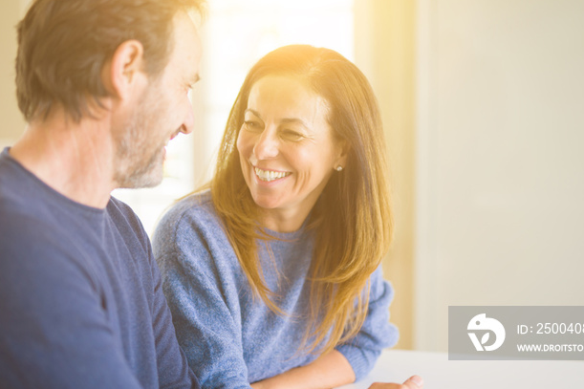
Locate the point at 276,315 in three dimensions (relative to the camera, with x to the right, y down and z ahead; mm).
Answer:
(-37, 290, 1360)

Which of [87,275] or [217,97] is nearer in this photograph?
[87,275]

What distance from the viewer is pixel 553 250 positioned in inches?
99.1

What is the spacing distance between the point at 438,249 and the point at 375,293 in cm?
120

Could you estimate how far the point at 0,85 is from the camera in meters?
2.99

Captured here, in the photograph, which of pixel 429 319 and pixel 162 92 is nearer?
pixel 162 92

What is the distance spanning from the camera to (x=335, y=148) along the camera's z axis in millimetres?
1392

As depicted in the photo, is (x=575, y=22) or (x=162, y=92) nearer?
(x=162, y=92)

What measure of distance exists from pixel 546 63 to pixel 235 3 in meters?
1.45

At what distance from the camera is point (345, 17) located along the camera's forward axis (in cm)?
268

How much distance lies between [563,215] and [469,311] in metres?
0.61

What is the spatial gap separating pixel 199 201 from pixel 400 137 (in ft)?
4.95

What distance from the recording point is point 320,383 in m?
1.35

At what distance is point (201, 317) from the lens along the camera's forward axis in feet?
3.82

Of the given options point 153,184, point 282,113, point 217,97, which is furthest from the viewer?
point 217,97

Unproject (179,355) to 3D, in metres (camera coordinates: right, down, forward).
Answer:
(-0.22, 0.31, 1.09)

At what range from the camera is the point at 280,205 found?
52.9 inches

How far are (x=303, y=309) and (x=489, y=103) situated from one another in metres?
1.52

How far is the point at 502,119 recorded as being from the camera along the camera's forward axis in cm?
249

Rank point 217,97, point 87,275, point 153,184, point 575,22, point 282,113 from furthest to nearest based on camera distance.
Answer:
point 217,97
point 575,22
point 282,113
point 153,184
point 87,275

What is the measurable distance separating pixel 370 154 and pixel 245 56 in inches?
61.2

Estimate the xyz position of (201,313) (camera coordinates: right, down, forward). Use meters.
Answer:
(-0.19, 0.24, 1.17)

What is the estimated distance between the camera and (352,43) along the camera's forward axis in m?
2.66
